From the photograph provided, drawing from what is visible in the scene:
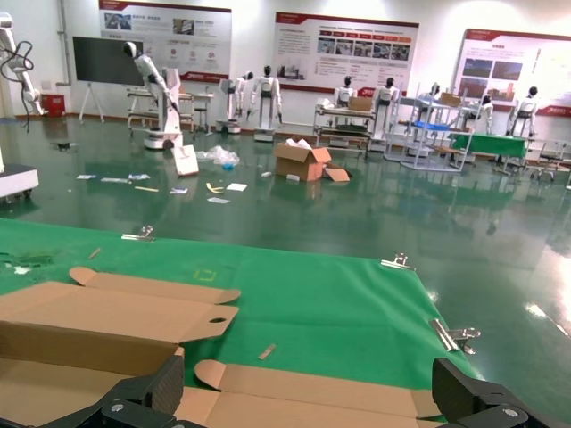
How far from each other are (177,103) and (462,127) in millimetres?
4353

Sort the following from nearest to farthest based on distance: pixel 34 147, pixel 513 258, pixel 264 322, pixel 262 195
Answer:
pixel 264 322, pixel 513 258, pixel 262 195, pixel 34 147

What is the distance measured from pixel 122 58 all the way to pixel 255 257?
6.588 metres

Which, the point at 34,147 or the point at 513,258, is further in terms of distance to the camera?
the point at 34,147

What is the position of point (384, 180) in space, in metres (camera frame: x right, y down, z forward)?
(1.274, -0.469, 4.566)

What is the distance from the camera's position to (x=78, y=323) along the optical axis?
0.438 m

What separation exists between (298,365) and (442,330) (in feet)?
0.819

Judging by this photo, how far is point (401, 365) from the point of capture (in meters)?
0.478

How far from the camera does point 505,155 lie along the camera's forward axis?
205.18 inches

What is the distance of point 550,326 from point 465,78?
4.907 meters

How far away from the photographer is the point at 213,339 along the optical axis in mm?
496

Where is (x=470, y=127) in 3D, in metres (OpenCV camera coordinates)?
(2.848, -1.391, 5.393)

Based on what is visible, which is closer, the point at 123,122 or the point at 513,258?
the point at 513,258

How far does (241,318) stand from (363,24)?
19.940 ft

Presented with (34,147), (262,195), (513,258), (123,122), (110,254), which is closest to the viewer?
(110,254)

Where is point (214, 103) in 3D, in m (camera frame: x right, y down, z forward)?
(-1.284, -1.988, 6.156)

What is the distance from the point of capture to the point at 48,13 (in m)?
5.806

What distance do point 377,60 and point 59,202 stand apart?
500.8 centimetres

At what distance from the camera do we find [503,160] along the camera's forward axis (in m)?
5.884

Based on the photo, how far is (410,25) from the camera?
545.4cm

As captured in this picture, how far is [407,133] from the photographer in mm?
5584

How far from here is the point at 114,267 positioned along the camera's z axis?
2.206 ft

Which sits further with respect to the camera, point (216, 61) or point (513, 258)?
point (216, 61)
